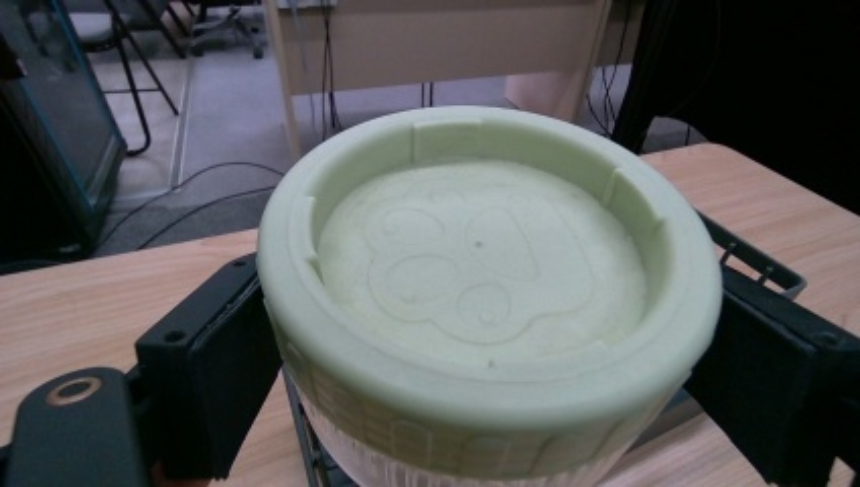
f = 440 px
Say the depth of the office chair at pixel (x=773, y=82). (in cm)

Somewhere near 115.8 cm.

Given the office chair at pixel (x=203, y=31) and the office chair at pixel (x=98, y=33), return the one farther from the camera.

The office chair at pixel (x=203, y=31) is the farther one.

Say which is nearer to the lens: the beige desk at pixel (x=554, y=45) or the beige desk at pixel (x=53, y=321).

The beige desk at pixel (x=53, y=321) sits closer.

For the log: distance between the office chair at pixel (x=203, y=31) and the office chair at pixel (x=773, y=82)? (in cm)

approx 314.5 cm

